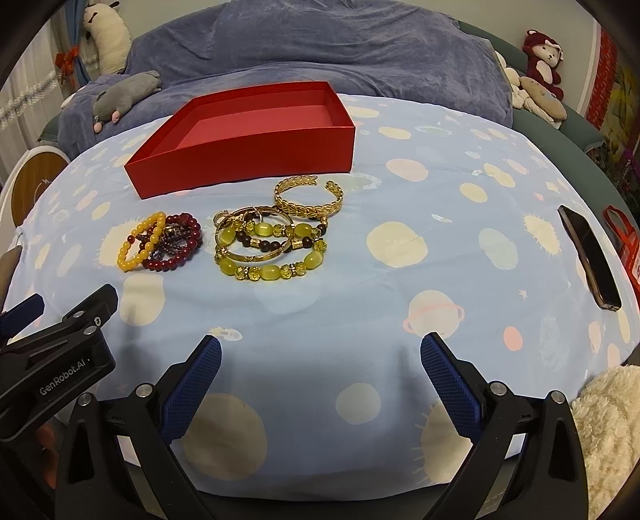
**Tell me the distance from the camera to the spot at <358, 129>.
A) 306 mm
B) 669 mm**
A

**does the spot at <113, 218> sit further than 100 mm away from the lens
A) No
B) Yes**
B

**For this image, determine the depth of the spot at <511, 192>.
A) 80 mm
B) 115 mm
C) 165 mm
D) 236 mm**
D

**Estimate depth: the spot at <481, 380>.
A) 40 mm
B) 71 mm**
B

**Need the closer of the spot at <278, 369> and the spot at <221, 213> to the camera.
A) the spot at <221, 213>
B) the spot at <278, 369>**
B

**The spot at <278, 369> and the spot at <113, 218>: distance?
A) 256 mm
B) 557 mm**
A

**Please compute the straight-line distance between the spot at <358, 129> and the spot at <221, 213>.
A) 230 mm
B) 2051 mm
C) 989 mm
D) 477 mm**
A

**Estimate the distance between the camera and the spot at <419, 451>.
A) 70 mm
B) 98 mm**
B

